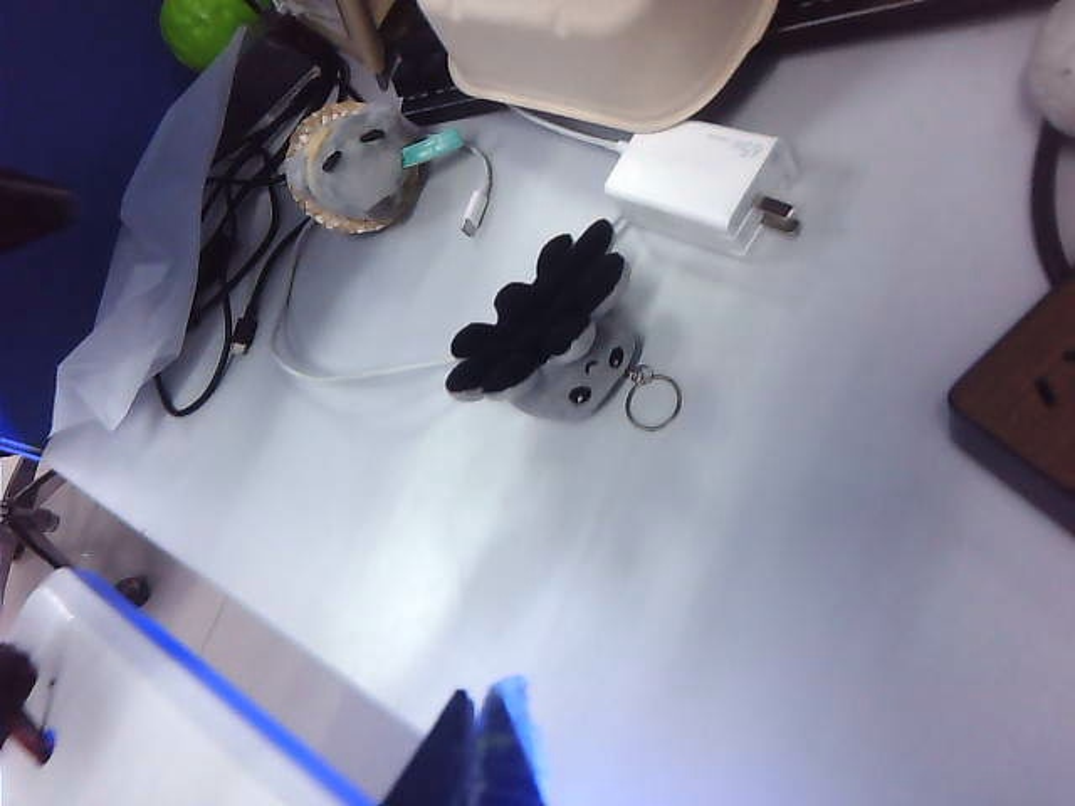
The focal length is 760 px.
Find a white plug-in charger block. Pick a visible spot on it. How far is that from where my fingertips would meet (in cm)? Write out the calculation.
Where the fingertips would meet: at (475, 697), depth ≈ 9.6 cm
White plug-in charger block: at (697, 180), depth ≈ 31.5 cm
Forward = object depth − fingertip depth = 31.5 − 9.6 = 21.9 cm
Right of the fingertips ≈ 7.1 cm
Down from the fingertips ≈ -12.8 cm
Straight-line distance = √(forward² + right² + down²) = √(21.9² + 7.1² + (-12.8)²) = 26.3 cm
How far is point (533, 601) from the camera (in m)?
0.323
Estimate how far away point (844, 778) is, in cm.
24.3
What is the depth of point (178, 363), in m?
0.523
